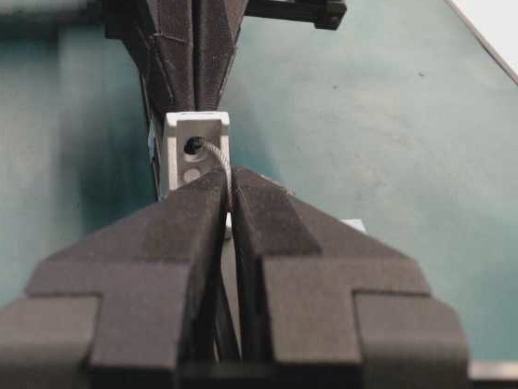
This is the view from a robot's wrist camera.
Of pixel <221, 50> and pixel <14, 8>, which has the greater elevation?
pixel <221, 50>

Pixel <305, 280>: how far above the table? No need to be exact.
122mm

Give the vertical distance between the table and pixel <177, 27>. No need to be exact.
84mm

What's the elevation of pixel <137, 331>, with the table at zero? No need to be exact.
122mm

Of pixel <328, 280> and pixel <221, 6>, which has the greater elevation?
pixel <328, 280>

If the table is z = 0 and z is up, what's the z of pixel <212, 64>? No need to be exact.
75mm

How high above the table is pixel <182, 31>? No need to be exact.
83mm

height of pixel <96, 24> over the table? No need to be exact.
0mm

